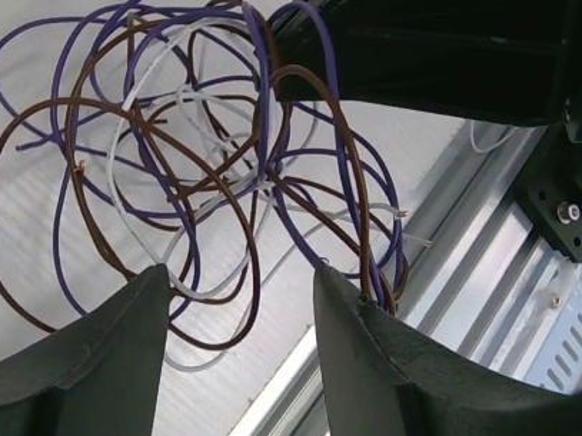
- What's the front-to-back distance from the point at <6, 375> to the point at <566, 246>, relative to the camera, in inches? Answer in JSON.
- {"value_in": 11.1}
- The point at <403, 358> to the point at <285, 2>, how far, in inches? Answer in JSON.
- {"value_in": 8.9}
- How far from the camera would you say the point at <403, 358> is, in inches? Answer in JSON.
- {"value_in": 3.4}
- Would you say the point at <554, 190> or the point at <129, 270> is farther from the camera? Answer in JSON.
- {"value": "point at <554, 190>"}
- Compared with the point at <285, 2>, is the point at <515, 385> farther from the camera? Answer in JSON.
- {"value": false}
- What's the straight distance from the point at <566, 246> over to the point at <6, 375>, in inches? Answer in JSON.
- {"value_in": 13.7}
